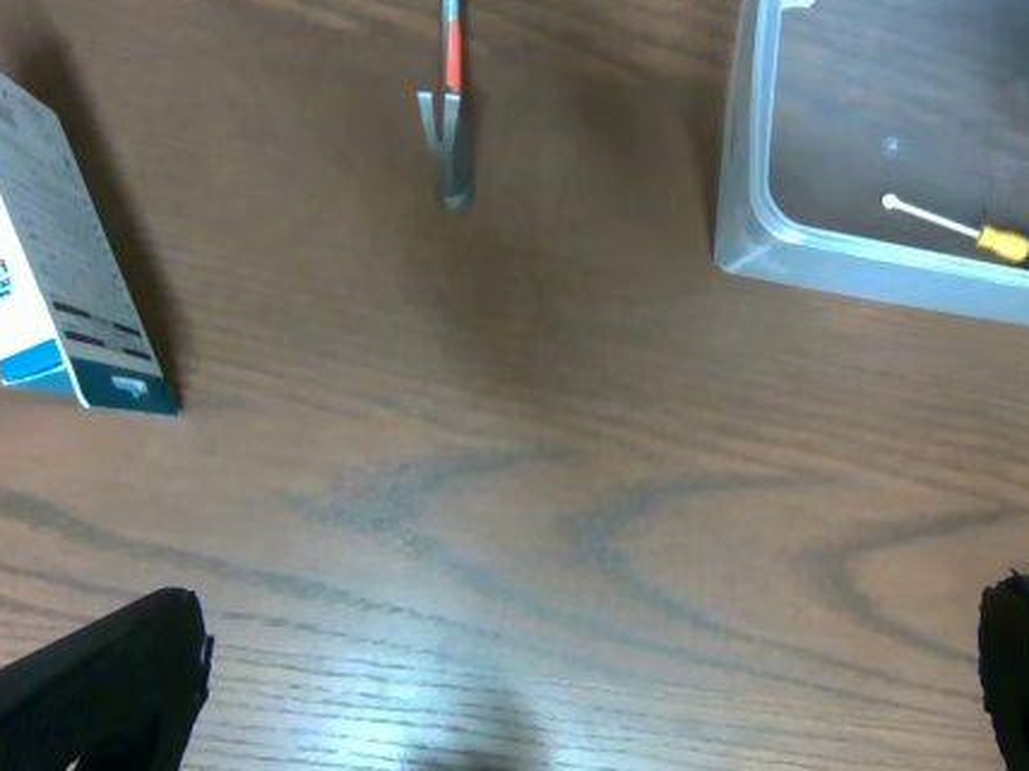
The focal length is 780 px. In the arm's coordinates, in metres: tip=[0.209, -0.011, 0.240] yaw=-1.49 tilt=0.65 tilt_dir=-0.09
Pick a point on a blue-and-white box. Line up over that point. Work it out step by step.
Blue-and-white box: at (58, 323)
Spot straight below the gripper: (514, 523)
Error right in the image ~ -0.158 m
Error up in the image ~ 0.067 m
Image right, in the arm's axes = (cos(yaw), sin(yaw)) = (cos(-1.49), sin(-1.49)) = (0.081, -0.997)
Image up, in the arm's axes = (-sin(yaw), cos(yaw)) = (0.997, 0.081)
Move = error right * image right + error up * image up = -0.158 * (0.081, -0.997) + 0.067 * (0.997, 0.081) = (0.054, 0.163) m
New position = tip + move = (0.209, -0.011) + (0.054, 0.163) = (0.263, 0.152) m
Distance to move = sqrt(0.054**2 + 0.163**2) = 0.172 m
Lined up already (within 0.02 m)? 0.172 >= 0.02, so no
